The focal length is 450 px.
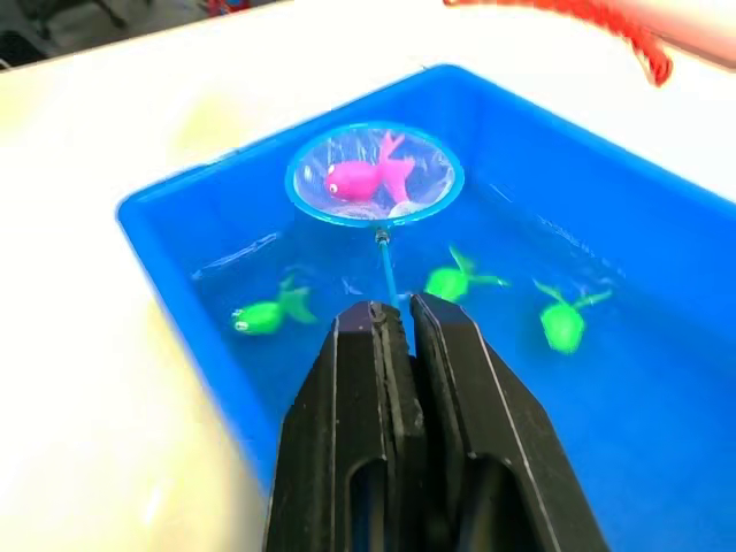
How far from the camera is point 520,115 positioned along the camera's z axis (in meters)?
0.23

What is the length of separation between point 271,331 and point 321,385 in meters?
0.16

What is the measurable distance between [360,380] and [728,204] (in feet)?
0.63

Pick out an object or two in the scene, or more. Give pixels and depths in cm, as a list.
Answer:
- pink fish (358, 176): 19.8 cm

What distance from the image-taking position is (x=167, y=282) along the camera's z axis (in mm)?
185

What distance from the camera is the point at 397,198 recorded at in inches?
7.46

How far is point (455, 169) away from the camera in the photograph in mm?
189

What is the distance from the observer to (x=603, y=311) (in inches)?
8.53

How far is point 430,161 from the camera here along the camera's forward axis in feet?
0.64

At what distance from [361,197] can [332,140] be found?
1.41 inches

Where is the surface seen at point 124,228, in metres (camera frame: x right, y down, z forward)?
(-0.108, -0.019, 0.198)

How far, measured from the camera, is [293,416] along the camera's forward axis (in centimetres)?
6.3

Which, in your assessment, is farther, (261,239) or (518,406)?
(261,239)

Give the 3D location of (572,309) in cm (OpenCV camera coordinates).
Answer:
(9.8, 1.8, 21.4)

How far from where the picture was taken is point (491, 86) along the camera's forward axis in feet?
0.79

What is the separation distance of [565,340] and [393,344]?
0.16m
